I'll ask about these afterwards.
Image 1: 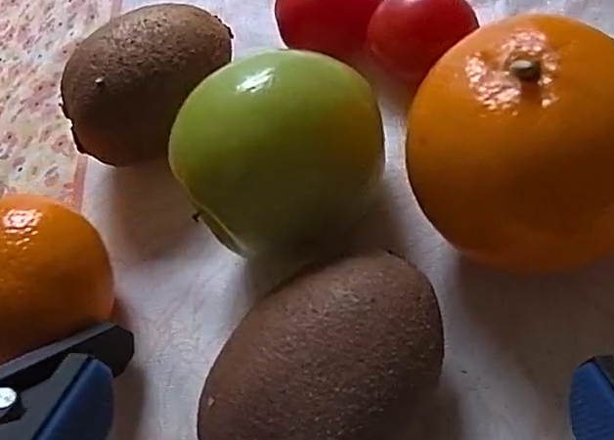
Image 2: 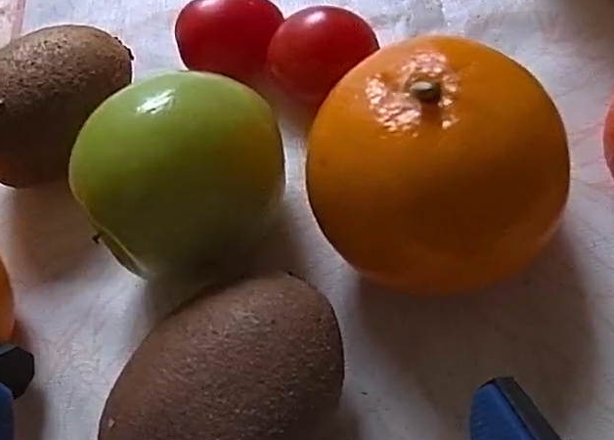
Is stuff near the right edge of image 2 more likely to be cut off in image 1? yes
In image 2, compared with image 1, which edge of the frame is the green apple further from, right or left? right
